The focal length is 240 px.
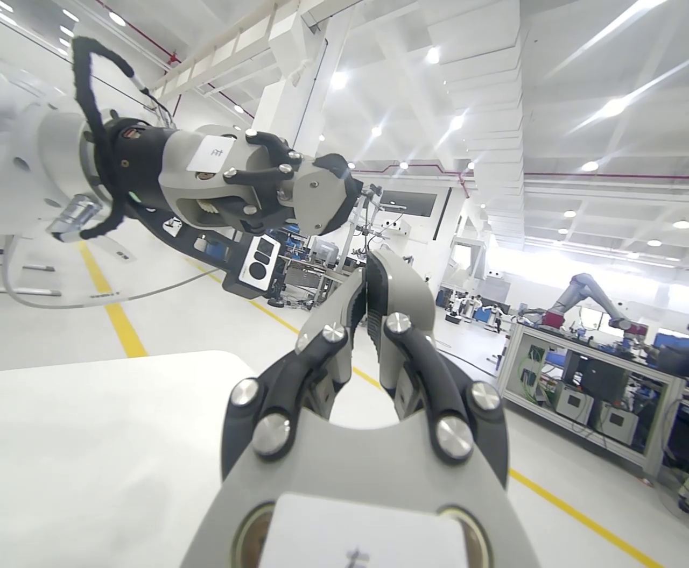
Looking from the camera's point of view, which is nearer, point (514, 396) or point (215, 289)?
point (514, 396)

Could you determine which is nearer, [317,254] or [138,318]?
[138,318]

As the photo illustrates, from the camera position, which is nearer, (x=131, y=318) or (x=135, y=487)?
(x=135, y=487)

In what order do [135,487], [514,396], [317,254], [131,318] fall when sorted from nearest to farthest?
[135,487], [131,318], [514,396], [317,254]

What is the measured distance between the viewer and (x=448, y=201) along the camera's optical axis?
8459 mm

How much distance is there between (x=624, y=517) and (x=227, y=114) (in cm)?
1205.3

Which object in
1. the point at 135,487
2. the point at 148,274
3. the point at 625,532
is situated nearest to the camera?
the point at 135,487

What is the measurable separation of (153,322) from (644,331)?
184.87 inches

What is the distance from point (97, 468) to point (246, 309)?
3117mm

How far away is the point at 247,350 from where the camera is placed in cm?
211.0

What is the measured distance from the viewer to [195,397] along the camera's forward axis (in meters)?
0.428

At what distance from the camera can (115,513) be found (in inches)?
9.29

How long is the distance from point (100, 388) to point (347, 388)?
73.44 inches

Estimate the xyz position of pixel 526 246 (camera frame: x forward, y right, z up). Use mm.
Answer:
(8394, 5676, 706)

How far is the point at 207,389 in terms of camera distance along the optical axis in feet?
1.498

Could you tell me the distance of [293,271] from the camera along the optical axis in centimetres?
461.8

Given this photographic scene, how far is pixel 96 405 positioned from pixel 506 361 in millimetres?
3148

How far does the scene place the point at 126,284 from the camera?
8.332ft

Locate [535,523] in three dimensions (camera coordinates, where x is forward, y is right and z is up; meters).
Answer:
(1.265, 0.903, -1.368)

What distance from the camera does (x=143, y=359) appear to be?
1.569 feet

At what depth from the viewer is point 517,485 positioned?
1.518m

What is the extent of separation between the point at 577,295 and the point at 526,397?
1263 millimetres

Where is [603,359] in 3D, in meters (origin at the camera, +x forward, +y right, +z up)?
(2.390, 2.377, -0.927)
